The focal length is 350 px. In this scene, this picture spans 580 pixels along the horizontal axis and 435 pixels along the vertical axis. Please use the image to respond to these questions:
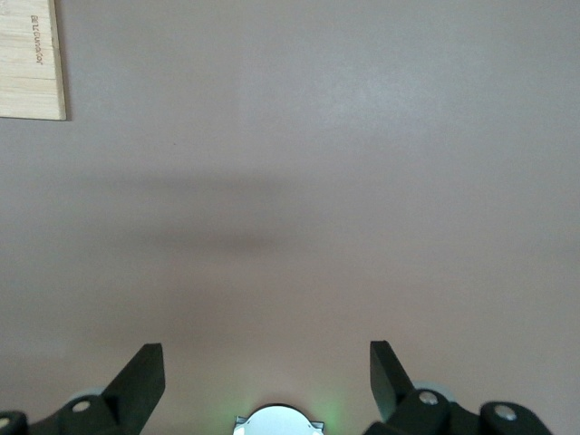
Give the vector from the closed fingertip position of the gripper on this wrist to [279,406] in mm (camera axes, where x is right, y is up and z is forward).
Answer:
(-15, -325, 552)

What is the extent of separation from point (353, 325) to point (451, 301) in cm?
18.9

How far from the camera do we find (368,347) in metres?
0.68

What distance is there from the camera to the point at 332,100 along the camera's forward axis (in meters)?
0.57

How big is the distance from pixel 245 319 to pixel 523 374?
561mm

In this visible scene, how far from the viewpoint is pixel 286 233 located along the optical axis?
0.63m

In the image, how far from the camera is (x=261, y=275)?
653 mm

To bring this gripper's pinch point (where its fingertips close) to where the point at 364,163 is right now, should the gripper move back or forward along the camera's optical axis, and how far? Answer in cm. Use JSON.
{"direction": "forward", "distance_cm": 43.4}

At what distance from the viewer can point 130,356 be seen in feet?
2.31

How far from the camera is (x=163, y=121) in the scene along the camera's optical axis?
1.937ft

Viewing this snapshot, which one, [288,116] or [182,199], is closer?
[288,116]

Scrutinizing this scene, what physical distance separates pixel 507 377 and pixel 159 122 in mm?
816

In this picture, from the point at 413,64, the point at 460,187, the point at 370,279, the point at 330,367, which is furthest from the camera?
the point at 330,367

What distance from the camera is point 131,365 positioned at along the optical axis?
0.421ft

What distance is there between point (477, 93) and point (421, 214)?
21.5 centimetres

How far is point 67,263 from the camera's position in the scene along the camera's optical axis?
658mm

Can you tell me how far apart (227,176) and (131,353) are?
0.41 metres

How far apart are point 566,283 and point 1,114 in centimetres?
103.7

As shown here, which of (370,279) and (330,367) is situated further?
(330,367)

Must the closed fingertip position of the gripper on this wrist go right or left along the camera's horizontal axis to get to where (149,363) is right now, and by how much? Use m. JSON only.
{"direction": "left", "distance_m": 0.044}

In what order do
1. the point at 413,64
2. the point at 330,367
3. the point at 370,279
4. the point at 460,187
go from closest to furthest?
the point at 413,64 < the point at 460,187 < the point at 370,279 < the point at 330,367

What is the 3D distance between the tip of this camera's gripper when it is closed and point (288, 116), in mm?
478

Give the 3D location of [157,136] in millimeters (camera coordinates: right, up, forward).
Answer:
(-231, 141, 597)

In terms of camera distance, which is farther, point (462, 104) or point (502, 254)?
point (502, 254)

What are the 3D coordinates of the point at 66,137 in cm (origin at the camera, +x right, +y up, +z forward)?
(-39.0, 14.1, 60.0)

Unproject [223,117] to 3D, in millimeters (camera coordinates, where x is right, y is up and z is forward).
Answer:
(-115, 170, 586)

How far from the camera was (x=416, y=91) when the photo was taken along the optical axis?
56.8 cm
